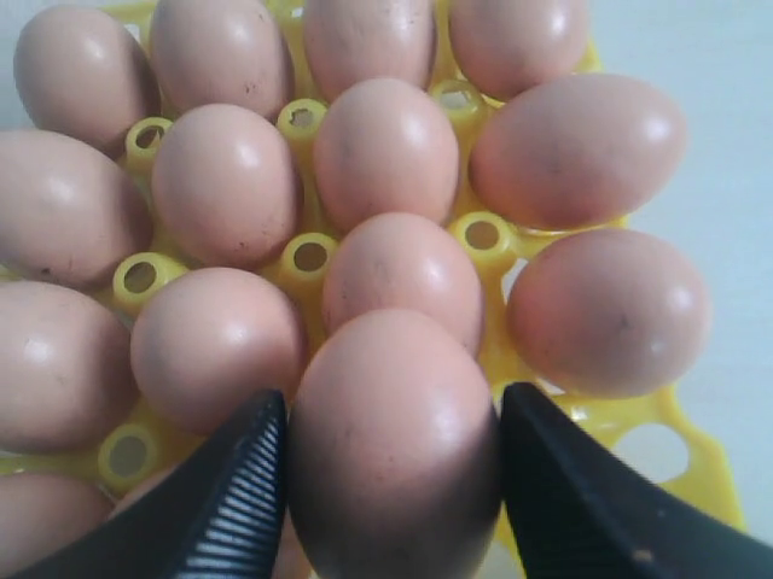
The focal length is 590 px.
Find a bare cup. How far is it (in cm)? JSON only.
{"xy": [652, 454], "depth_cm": 18.5}
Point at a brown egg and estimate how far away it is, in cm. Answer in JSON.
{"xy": [394, 465], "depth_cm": 9.3}
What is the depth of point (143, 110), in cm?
19.2
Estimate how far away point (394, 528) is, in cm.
9.2
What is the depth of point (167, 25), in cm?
17.5
